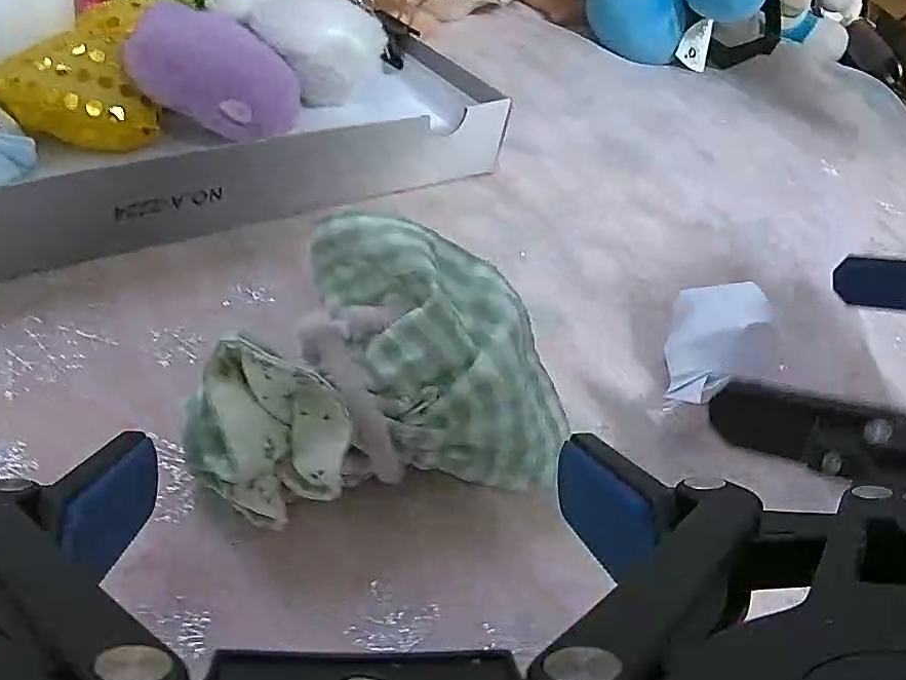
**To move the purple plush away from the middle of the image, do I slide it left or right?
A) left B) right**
A

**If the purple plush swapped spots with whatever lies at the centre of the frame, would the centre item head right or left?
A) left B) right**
A

